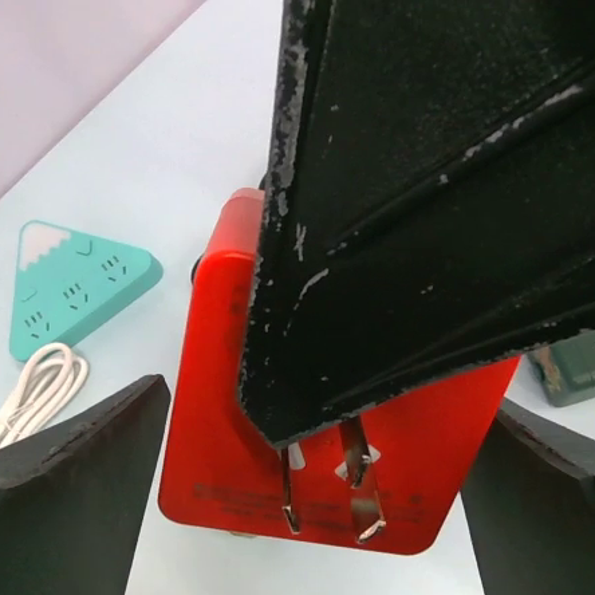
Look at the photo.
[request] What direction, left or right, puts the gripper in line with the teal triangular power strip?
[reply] Left
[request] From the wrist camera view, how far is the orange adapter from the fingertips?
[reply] 50 millimetres
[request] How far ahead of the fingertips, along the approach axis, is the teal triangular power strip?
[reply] 252 millimetres
